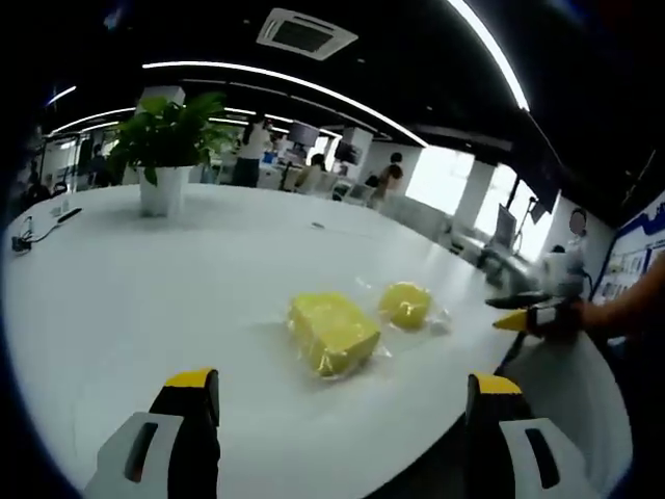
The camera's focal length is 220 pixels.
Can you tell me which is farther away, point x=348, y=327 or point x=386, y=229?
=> point x=386, y=229
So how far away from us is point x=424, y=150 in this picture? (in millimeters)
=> 4844
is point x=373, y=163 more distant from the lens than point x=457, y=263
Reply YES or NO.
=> YES
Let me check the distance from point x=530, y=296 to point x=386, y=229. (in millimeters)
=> 722
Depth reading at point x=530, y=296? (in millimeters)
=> 288
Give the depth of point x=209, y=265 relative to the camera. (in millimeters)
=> 304
